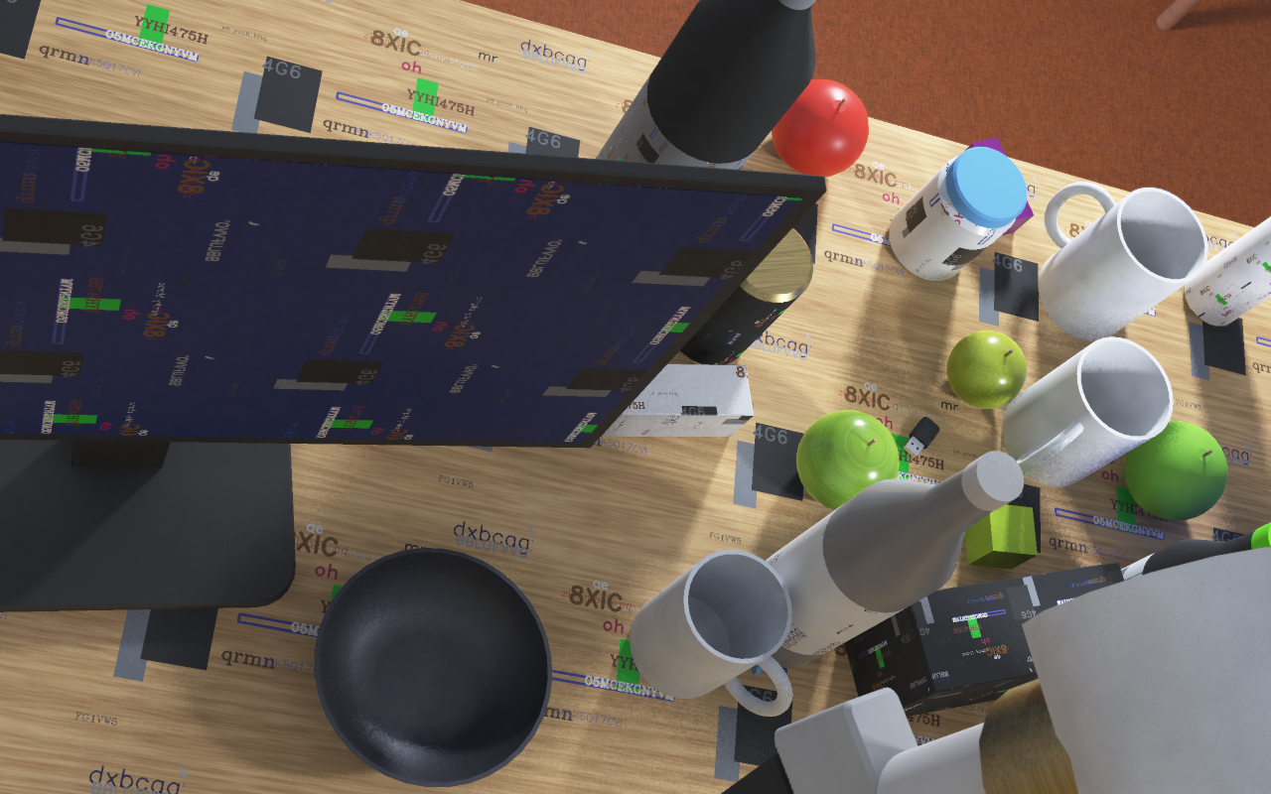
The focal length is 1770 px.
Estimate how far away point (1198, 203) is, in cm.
279.8
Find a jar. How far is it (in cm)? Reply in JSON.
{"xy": [957, 213], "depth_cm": 132.4}
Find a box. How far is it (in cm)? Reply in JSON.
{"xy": [964, 639], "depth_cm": 117.6}
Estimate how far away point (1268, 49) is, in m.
2.986
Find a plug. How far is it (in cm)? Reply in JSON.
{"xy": [921, 437], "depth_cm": 133.6}
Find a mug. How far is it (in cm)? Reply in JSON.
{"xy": [1105, 269], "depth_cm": 136.2}
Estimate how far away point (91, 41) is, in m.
1.234
